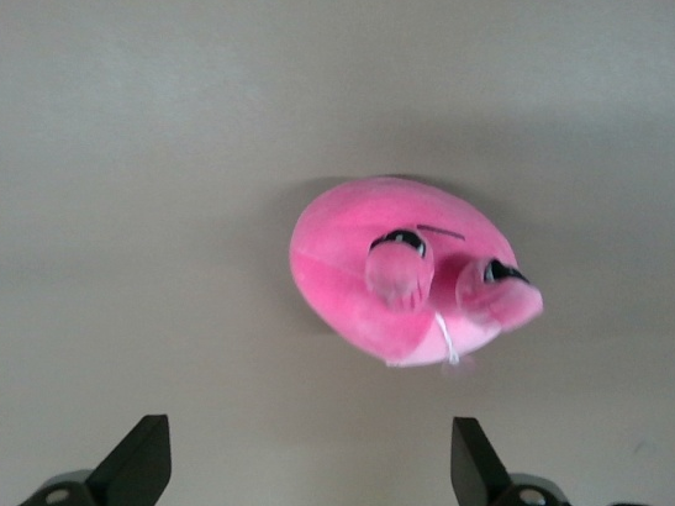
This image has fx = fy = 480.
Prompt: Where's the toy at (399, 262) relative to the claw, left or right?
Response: right

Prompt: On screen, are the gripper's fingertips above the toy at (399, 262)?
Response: no

